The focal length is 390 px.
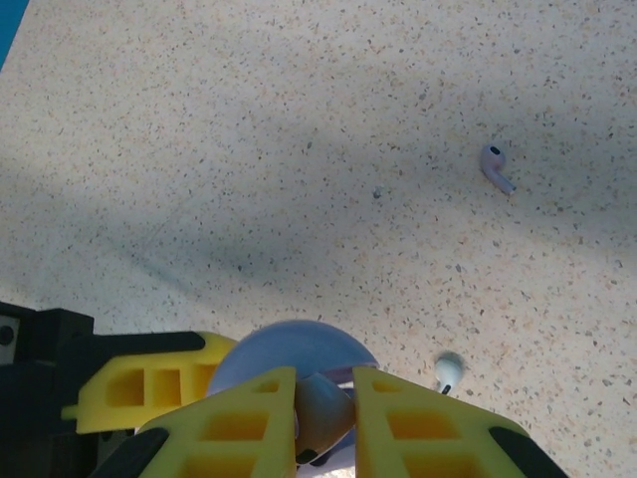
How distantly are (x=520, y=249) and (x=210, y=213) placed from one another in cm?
22.3

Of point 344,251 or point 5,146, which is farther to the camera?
point 5,146

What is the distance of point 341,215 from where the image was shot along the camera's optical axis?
0.273m

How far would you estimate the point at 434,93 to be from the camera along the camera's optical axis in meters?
0.261

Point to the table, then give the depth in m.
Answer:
(249,149), 0.306 m

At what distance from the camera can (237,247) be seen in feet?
0.978

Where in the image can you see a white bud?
[448,370]

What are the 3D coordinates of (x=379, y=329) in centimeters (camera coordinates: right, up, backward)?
(3.9, -5.6, -25.4)

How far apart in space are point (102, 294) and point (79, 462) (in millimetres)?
237

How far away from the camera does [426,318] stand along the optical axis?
245mm

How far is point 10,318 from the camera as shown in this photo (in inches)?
4.85

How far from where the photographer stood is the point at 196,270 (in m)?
0.308

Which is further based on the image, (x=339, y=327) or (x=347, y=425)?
(x=339, y=327)

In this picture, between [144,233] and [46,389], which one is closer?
[46,389]

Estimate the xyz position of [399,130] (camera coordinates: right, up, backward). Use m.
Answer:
(0.054, 0.077, -0.266)

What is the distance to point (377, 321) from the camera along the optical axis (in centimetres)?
25.5

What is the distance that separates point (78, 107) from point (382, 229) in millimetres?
329

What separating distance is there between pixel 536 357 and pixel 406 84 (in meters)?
0.193

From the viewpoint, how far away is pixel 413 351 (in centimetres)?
24.5
